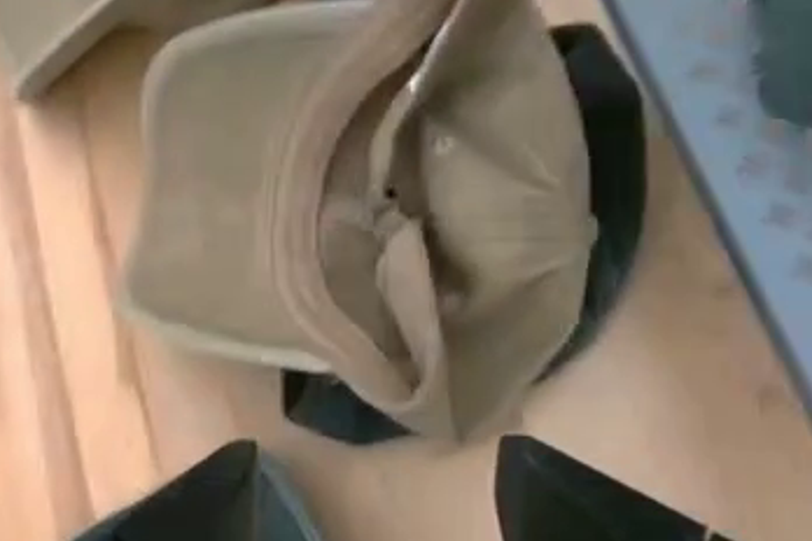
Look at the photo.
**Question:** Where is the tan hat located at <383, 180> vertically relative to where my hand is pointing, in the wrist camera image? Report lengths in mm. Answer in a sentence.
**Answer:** In the tool frame, the up-or-down offset from the tool line to the tan hat located at <383, 180> is 4 millimeters up.

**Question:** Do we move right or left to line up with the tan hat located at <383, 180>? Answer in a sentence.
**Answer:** With the gripper as reference, the tan hat located at <383, 180> sits to the right.

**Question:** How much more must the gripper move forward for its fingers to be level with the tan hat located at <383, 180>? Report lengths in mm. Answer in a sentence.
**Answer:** Counting only the direction the gripper points, the tan hat located at <383, 180> is ahead of the jaw tips by 245 millimeters.

